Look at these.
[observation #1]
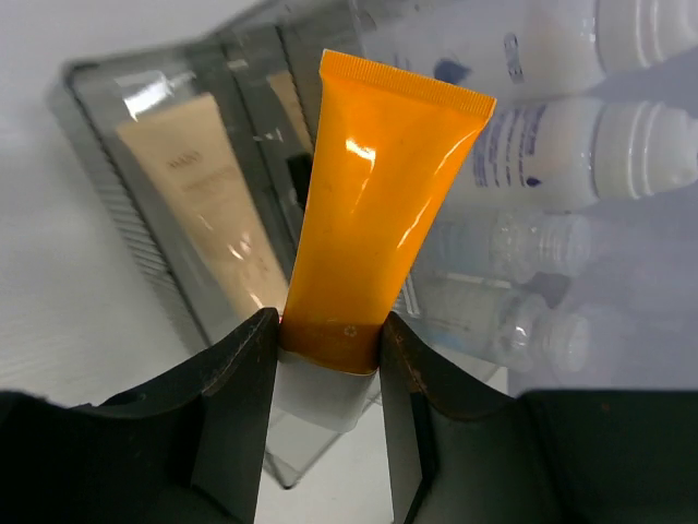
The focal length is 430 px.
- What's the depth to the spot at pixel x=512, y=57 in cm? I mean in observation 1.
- roughly 14.5 centimeters
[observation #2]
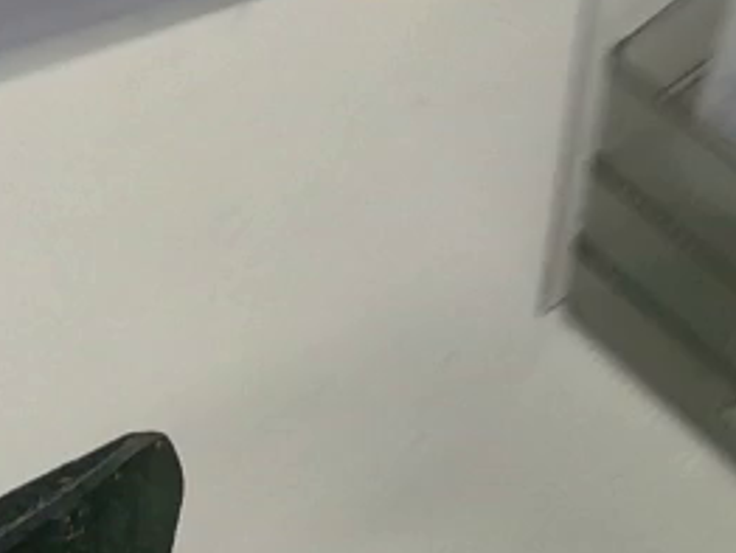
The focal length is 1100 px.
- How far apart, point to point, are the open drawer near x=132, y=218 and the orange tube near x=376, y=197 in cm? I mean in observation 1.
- roughly 12.5 centimeters
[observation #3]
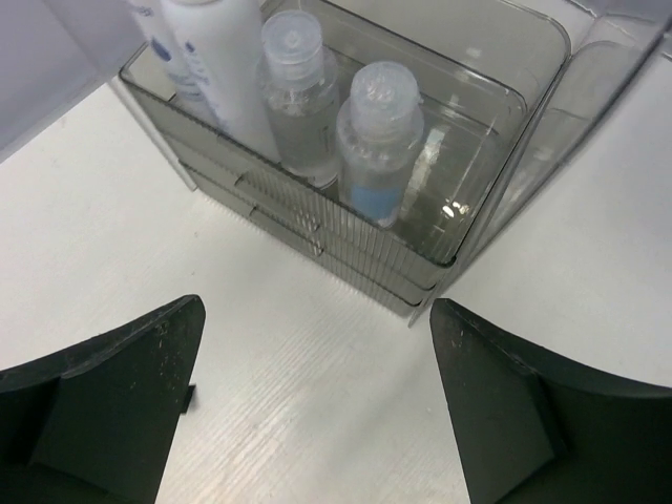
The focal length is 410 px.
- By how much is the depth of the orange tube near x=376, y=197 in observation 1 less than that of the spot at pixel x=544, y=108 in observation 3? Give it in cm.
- 12.2 centimeters
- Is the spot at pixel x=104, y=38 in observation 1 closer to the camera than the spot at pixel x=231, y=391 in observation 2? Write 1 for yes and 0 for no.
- 1
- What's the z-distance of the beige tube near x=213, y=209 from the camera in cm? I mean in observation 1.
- roughly 22.0 centimeters
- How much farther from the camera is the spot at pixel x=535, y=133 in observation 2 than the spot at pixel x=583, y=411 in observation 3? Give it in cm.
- 44.2 centimeters
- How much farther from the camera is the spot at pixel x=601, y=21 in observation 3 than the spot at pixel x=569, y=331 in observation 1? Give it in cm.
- 26.1 centimeters
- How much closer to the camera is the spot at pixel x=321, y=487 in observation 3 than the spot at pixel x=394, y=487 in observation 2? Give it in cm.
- 9.8 centimeters
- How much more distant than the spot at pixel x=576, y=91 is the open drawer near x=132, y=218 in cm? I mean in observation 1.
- roughly 4.5 centimeters
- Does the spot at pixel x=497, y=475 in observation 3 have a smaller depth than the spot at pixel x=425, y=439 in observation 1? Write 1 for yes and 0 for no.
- 0
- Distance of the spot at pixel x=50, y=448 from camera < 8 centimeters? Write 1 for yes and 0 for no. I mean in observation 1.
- 1
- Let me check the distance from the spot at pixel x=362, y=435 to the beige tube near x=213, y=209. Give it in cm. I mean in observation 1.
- roughly 32.3 centimeters
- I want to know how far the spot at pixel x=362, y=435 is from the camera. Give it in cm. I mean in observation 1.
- roughly 45.2 centimeters
